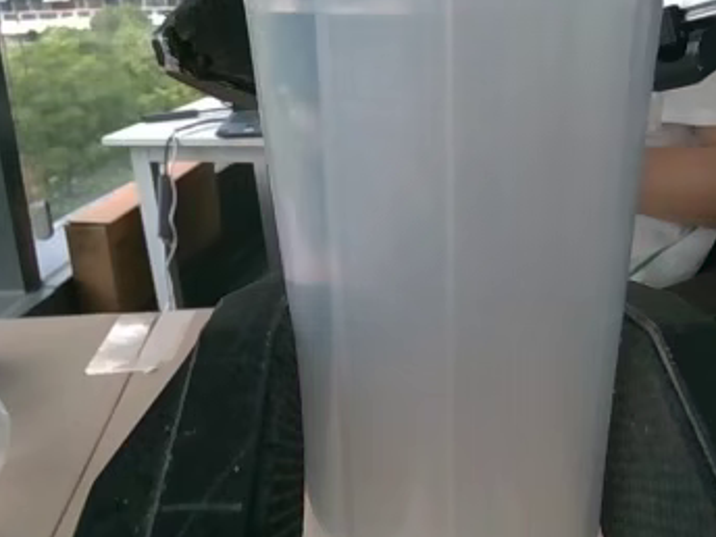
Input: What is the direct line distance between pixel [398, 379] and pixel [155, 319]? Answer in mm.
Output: 538 mm
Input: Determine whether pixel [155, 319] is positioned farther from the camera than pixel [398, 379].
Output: yes
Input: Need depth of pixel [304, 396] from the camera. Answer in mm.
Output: 84 mm
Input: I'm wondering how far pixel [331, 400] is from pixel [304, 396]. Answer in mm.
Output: 4 mm
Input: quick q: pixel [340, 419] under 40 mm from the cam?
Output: no
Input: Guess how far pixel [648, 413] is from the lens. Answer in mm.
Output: 75 mm
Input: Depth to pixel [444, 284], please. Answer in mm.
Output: 72 mm
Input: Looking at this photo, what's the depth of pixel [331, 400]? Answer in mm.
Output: 81 mm
